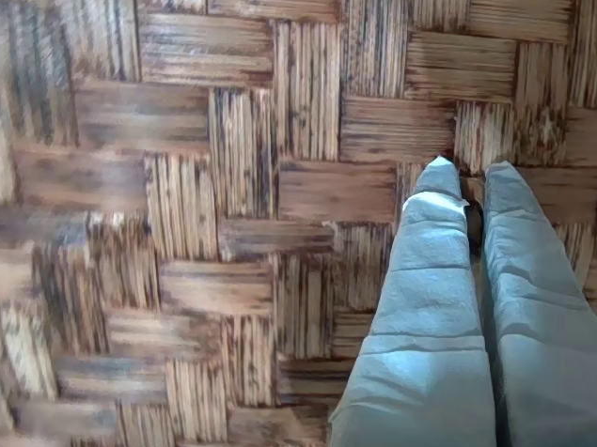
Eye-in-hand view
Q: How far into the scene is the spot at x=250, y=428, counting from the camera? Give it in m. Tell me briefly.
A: 0.18 meters or so.
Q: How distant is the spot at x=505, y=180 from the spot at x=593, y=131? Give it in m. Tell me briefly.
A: 0.03 meters or so.
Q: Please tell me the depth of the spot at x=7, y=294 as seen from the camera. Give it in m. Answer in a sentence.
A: The camera is 0.16 meters from the spot at x=7, y=294.
